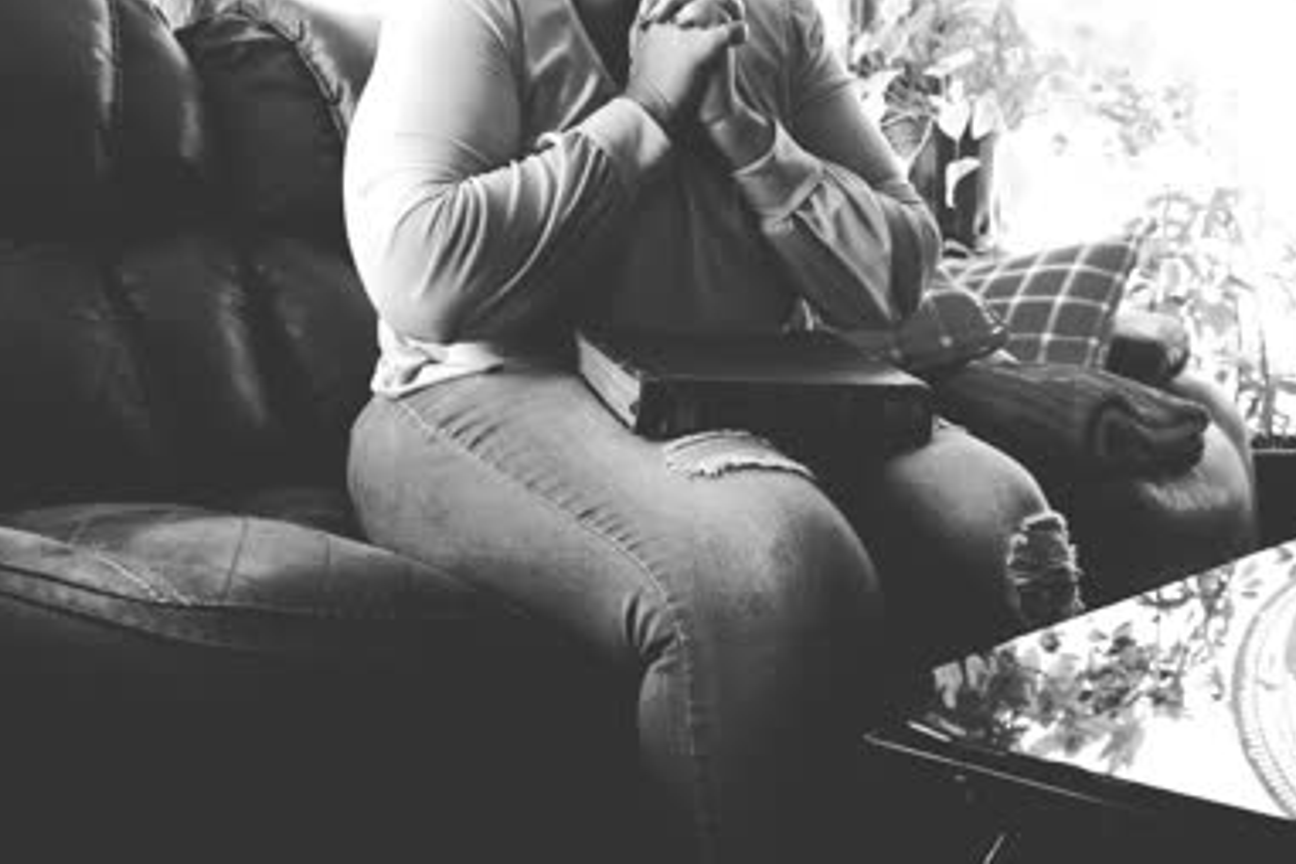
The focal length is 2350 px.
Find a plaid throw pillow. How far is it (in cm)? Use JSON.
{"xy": [1052, 297], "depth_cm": 279.2}
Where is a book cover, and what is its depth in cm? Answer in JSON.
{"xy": [756, 389], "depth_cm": 197.5}
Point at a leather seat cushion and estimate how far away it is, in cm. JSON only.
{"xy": [168, 596], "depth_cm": 174.0}
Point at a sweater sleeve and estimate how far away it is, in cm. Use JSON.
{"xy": [838, 198], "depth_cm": 218.4}
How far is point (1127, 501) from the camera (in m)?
2.44
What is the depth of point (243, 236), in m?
2.47
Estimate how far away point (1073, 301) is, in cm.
277.3
